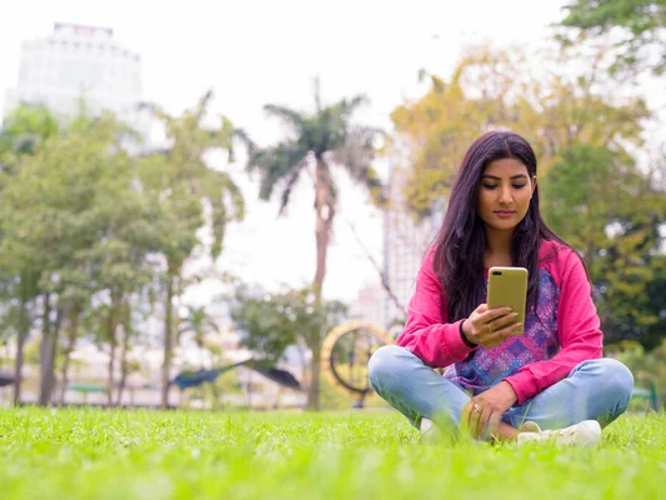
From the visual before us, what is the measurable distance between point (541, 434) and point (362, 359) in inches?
808

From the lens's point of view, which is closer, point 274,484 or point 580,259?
point 274,484

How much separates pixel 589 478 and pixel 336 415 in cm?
587

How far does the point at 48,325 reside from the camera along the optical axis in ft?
71.2

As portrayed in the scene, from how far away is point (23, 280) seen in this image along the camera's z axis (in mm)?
21194

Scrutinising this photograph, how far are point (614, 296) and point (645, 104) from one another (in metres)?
5.02

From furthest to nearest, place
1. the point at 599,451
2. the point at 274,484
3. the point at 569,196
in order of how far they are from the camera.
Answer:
the point at 569,196
the point at 599,451
the point at 274,484

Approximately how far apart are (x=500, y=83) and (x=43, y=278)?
38.5 feet

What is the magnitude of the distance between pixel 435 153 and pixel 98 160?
30.0 ft

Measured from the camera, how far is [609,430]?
12.3ft

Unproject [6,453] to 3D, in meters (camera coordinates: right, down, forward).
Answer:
(-0.89, 0.55, 2.21)

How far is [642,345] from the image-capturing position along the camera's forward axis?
2160 centimetres

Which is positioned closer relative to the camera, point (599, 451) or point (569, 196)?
point (599, 451)

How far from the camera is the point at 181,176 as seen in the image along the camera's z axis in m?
24.3

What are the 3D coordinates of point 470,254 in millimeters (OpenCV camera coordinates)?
(595, 19, 3484)

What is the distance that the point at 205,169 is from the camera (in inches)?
966

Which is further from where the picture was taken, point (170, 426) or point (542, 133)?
point (542, 133)

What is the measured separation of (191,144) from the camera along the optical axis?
2430cm

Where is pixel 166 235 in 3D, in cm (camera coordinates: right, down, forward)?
(-411, -36, 2003)

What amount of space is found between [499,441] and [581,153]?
14229 millimetres

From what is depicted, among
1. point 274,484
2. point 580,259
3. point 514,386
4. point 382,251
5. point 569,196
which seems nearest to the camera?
point 274,484

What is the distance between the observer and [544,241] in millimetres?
3521

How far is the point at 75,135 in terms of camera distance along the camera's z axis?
21657 mm
